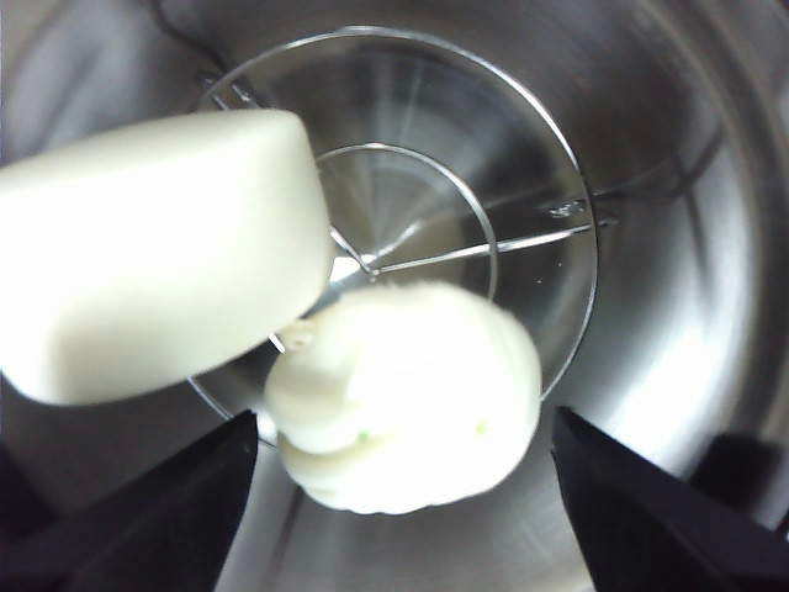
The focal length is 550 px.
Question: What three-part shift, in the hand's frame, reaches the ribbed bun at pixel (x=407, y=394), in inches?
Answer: left 0.0 inches, up 0.5 inches, back 0.2 inches

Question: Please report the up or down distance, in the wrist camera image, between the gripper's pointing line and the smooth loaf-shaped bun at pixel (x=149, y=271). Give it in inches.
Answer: up 1.7 inches

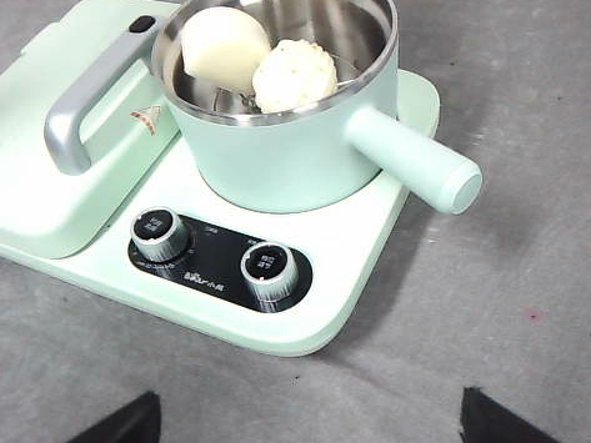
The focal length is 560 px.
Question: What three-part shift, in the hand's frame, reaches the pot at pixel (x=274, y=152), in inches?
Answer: left 0.9 inches, up 0.7 inches, forward 9.2 inches

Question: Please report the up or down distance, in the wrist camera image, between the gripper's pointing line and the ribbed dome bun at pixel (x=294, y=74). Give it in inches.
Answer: up 2.4 inches

